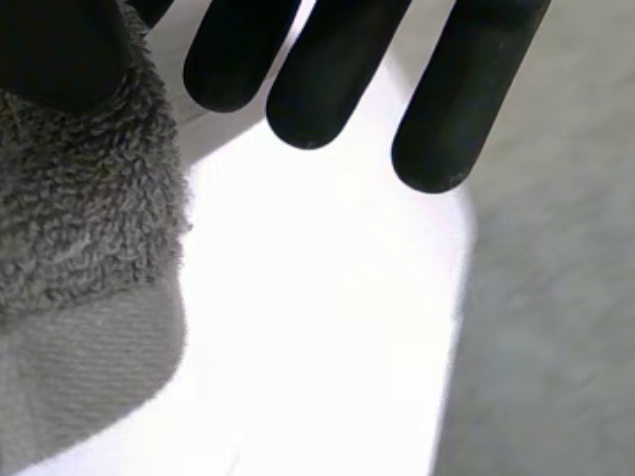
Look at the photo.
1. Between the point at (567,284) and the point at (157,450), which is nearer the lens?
point at (157,450)
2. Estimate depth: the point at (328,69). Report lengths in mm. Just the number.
127
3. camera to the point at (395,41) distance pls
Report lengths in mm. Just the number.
634
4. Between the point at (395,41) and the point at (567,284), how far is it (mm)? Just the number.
286
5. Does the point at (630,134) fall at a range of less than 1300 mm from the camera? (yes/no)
yes
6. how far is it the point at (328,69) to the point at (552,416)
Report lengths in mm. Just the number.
737
